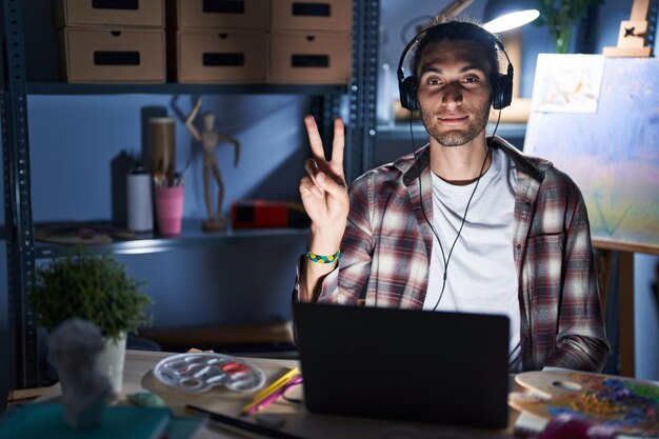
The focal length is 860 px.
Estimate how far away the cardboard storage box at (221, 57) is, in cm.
256.6
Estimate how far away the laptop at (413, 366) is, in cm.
117.0
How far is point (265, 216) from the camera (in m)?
2.820
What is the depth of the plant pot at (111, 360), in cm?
130.2
